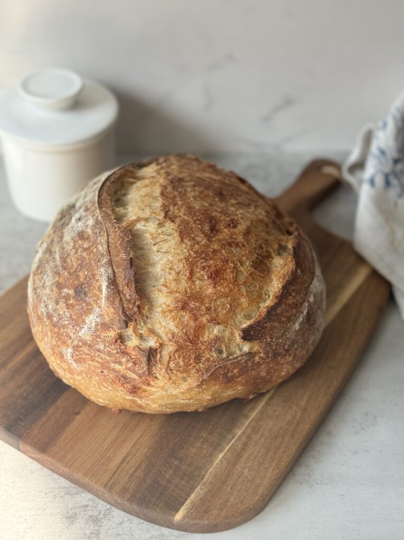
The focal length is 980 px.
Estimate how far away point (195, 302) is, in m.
0.721
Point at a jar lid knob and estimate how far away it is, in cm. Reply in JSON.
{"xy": [52, 88], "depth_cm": 87.7}
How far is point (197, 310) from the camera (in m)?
0.720
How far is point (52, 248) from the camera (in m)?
0.764
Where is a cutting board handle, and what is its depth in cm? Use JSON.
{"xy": [310, 186], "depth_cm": 95.6}
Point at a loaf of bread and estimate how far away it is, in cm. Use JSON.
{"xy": [173, 289], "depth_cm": 72.4}
